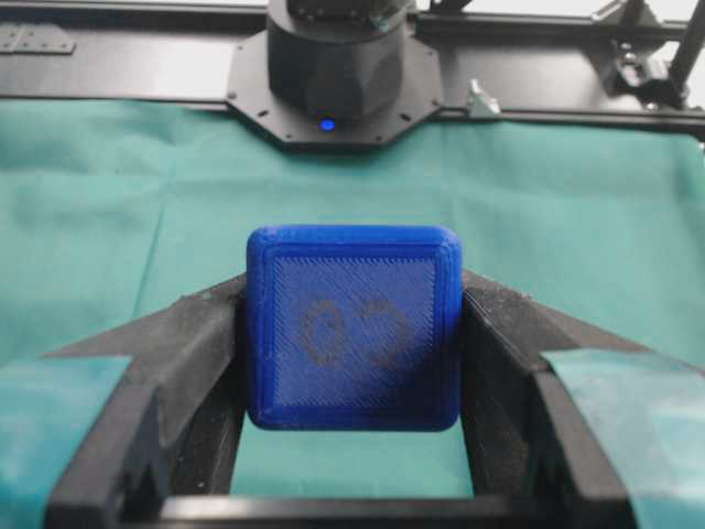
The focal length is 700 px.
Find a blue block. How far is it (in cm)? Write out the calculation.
Position in the image: (354, 305)
Endpoints: (248, 326), (455, 328)
Size in the image = √((455 − 248)² + (328 − 326)²) = 207 px
Actual size ≈ 4.1 cm
Distance = focal length × actual size ÷ size in the image = 700 × 4.1 ÷ 207 = 13.9 cm
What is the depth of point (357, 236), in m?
0.136
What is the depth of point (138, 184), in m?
0.583
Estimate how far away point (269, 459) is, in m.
0.431
